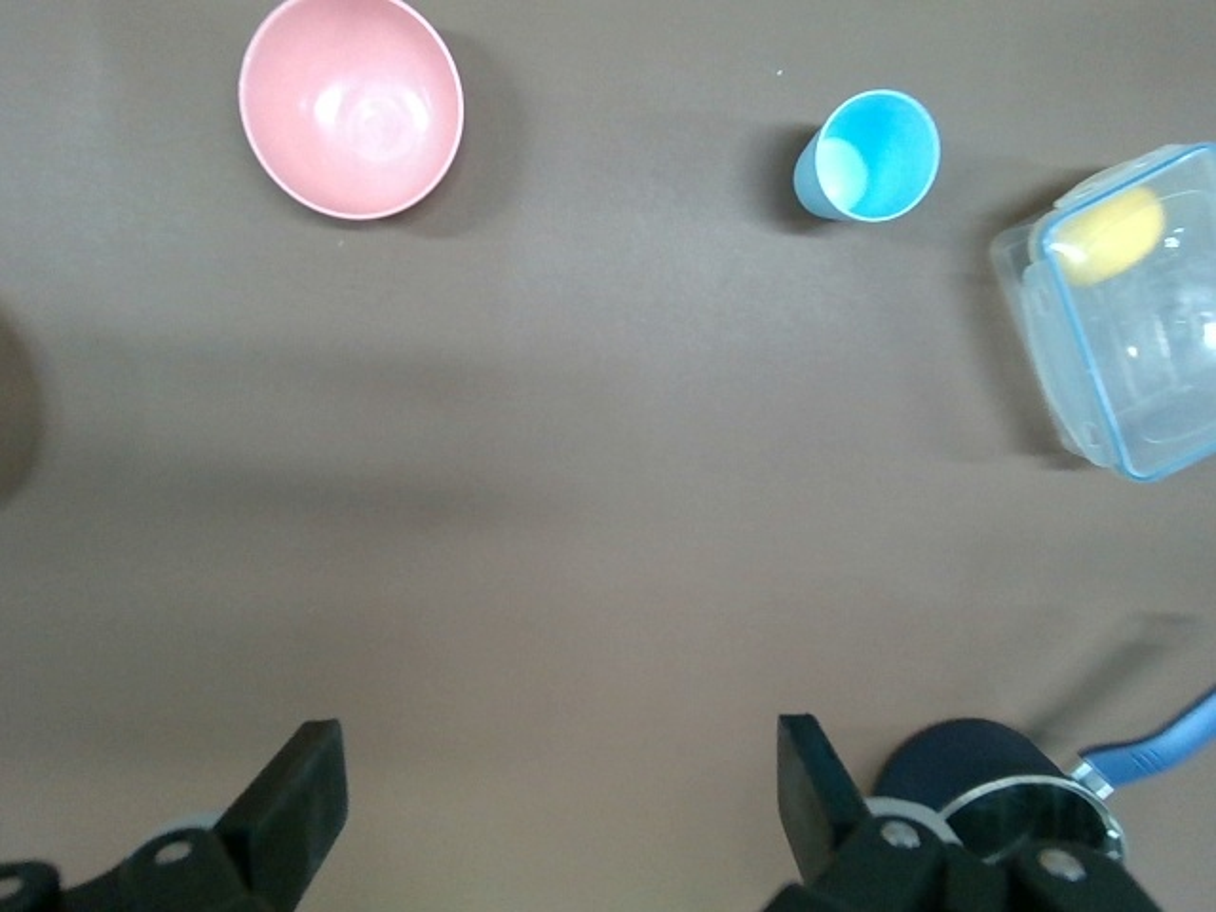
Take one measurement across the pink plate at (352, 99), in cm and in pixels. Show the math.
Physical size ~ 13.4 cm
Opposite edges: (240, 109), (462, 109)
Size in pixels = 462 - 240 = 222 px
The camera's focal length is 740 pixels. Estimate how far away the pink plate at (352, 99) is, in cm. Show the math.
Depth = focal length * physical size / size in pixels = 740 * 13.4 / 222 = 44.7 cm
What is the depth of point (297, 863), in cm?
12.6
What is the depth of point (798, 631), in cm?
59.8
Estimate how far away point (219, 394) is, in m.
0.533
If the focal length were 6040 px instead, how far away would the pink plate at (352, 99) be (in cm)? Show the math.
Depth = focal length * physical size / size in pixels = 6040 * 13.4 / 222 = 364.6 cm
